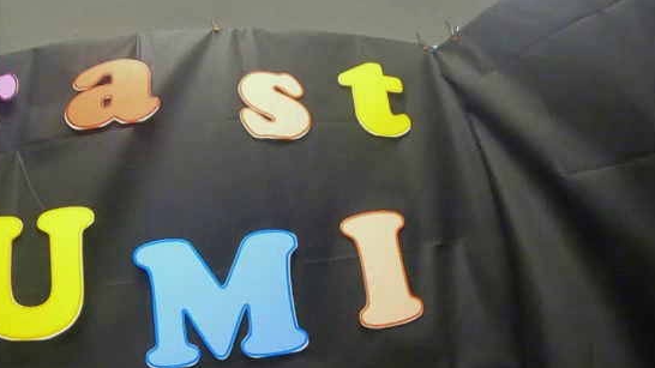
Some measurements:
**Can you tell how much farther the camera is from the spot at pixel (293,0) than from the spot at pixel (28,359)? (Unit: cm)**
Just about 155.5cm.

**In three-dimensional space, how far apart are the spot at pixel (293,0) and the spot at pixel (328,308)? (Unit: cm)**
approx 202.3cm

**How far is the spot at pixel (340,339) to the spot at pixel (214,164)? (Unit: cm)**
Around 52.5cm.

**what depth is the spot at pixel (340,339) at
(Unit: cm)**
Around 78.4cm.

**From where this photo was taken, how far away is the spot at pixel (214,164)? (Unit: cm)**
83.3cm or so.

